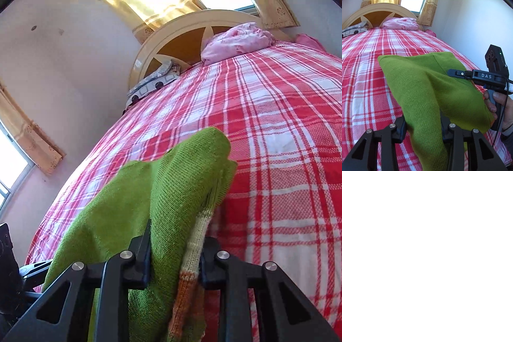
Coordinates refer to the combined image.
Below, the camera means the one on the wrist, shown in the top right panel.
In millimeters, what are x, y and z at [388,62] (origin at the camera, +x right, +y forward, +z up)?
(-78, 147, 48)

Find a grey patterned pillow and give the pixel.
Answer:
[352, 30]

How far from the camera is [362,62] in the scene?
22.2cm

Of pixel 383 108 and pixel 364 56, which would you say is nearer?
pixel 383 108

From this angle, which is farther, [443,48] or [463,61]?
[443,48]

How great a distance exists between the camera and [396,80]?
115 mm

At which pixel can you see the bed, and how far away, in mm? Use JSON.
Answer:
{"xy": [359, 73], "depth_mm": 187}

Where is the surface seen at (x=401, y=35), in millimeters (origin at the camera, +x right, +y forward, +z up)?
(-228, 598, 460)

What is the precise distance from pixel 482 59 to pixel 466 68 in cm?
109.4

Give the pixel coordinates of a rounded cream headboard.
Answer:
[382,12]

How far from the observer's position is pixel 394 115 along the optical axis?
0.458ft

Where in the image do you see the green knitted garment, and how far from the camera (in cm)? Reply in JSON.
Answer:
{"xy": [424, 89], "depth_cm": 10.3}

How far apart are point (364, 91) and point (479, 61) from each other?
1.572 m

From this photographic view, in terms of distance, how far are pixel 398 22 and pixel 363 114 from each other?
127.6cm

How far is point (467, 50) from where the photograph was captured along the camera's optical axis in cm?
135.0

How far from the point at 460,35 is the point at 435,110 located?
184.4 cm

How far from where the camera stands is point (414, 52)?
1.207 feet

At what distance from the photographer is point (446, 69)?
0.635 feet

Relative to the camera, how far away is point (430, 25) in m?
1.387

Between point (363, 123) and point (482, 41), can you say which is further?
point (482, 41)

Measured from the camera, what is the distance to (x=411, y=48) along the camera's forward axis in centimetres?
38.2
